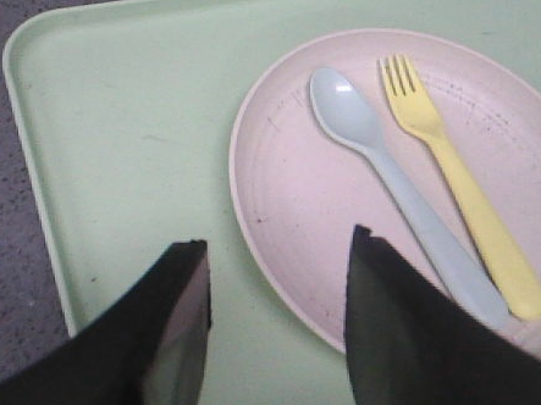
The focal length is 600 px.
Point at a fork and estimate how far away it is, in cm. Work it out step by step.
Location: (414, 110)
Edges: (384, 59), (538, 319)
Size in pixels = √((538 - 384)² + (319 - 59)²) = 302 px
Physical size ≈ 16.1 cm
Distance = focal length × physical size / size in pixels = 600 × 16.1 / 302 = 32.0 cm
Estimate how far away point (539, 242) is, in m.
0.318
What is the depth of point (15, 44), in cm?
31.0
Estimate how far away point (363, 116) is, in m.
0.330
